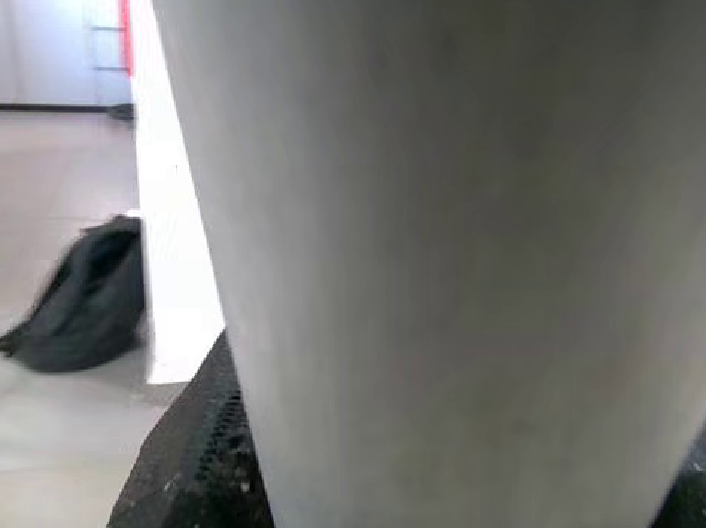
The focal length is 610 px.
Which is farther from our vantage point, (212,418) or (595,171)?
(212,418)

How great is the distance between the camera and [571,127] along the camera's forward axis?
0.040m

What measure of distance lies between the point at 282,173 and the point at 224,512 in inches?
1.38

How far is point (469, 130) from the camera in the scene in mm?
41

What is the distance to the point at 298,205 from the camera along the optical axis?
48mm

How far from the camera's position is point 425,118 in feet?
0.134

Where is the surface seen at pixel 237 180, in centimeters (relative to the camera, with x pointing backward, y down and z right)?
(-5.1, -0.7, -1.0)

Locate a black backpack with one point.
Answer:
(78, 305)

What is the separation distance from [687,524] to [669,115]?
4.5 centimetres

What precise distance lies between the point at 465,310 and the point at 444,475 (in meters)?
0.019

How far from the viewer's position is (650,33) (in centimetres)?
3.7

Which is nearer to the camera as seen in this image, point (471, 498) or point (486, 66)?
point (486, 66)

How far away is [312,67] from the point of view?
42 mm

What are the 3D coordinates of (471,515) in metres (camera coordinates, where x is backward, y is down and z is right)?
(-0.060, 0.025, 0.012)

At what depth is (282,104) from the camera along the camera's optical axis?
0.044 meters

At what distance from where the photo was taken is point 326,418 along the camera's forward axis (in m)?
0.057
